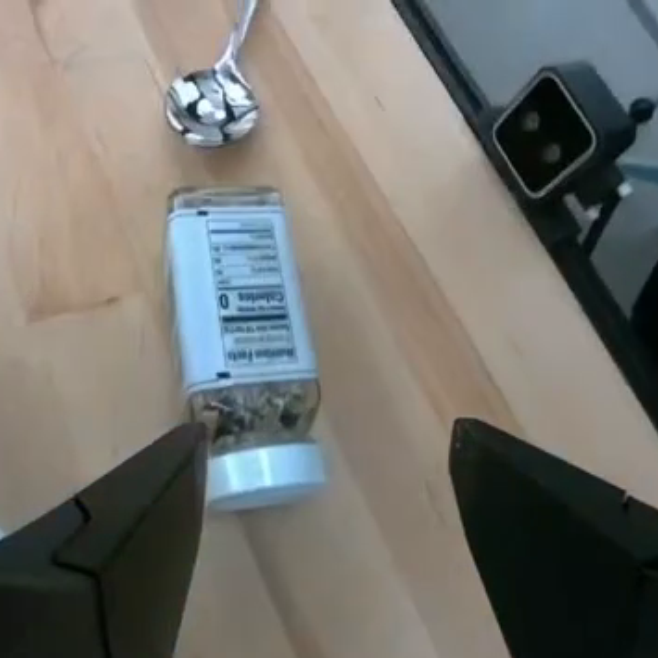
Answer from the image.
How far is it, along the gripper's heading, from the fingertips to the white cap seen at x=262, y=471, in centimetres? Roughly 5.4 cm.
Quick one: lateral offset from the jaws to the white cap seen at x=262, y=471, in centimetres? Roughly 1.4 cm to the left.
